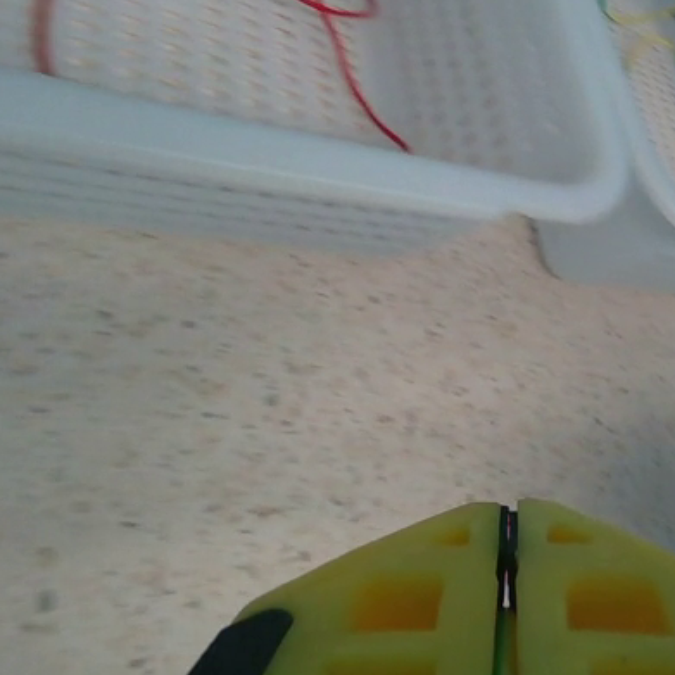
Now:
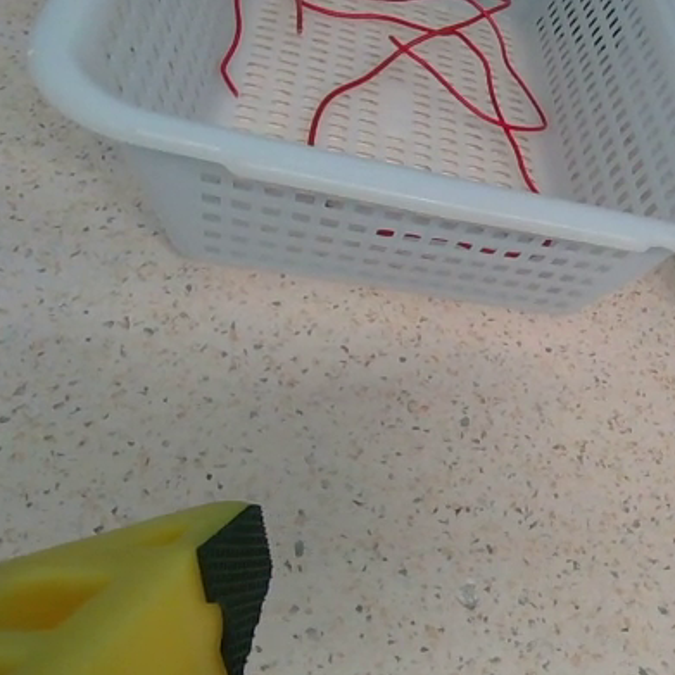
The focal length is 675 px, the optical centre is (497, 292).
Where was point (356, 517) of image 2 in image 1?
[128, 543]
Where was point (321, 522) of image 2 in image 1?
[78, 558]
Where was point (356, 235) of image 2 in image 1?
[107, 179]
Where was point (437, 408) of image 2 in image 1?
[236, 385]
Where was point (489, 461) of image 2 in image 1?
[303, 447]
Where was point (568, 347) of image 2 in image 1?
[398, 295]
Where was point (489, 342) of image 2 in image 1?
[302, 294]
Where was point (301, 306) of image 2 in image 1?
[37, 257]
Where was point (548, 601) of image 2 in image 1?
hidden
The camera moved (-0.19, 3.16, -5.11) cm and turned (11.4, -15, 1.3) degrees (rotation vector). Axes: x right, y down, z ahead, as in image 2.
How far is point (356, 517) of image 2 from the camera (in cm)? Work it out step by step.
In image 1: (128, 543)
Lens distortion: small
Without the rotation = (128, 543) rotated by (-11.4, 15, -1.3) degrees = (317, 681)
Parallax in y = 681 − 517 = 164 px
Pixels from centre = 681 − 292 = 389 px
Depth = (focal length × move down − pixels from centre × move ahead) ÷ parallax = (675 × 3.16 − 389 × (-5.11)) ÷ 164 = (2133 − (-1987.79)) ÷ 164 = 4120.79 ÷ 164 = 25.1 cm
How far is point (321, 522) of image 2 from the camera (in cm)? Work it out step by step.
In image 1: (78, 558)
Lens distortion: small
Without the rotation = (78, 558) rotated by (-11.4, 15, -1.3) degrees = (272, 692)
Parallax in y = 692 − 522 = 170 px
Pixels from centre = 692 − 292 = 400 px
Depth = (focal length × move down − pixels from centre × move ahead) ÷ parallax = (675 × 3.16 − 400 × (-5.11)) ÷ 170 = (2133 − (-2044)) ÷ 170 = 4177 ÷ 170 = 24.6 cm
